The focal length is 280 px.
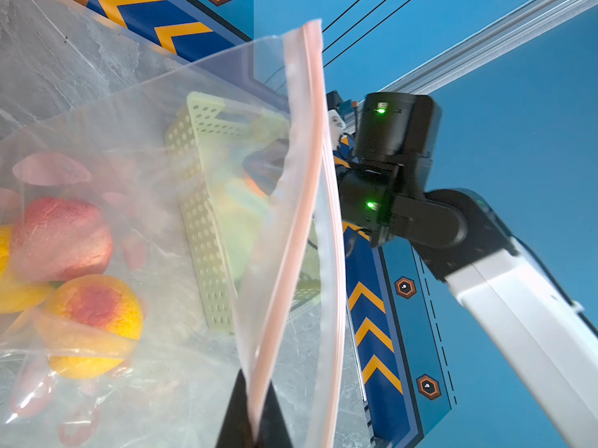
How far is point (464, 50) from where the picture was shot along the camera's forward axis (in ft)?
2.017

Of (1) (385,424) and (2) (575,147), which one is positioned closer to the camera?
(2) (575,147)

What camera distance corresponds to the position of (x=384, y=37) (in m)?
0.549

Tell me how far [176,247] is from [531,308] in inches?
13.86

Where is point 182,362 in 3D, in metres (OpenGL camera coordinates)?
(-0.146, -0.161, -0.322)

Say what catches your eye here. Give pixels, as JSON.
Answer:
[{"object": "clear zip-top bag", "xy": [168, 175]}]

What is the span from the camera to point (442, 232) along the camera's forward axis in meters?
0.246

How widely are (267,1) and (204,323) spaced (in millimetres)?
453

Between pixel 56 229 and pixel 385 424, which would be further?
pixel 385 424

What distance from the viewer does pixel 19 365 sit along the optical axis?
0.656ft

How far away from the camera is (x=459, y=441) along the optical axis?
1.981 feet

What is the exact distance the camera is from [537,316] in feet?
0.776

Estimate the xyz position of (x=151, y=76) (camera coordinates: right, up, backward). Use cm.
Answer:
(-21.9, 20.4, -37.8)

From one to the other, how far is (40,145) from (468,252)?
0.417 meters

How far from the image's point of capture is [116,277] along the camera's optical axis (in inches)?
11.01

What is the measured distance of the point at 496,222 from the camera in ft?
0.823

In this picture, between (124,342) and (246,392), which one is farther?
(124,342)

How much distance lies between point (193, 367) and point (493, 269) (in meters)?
0.328
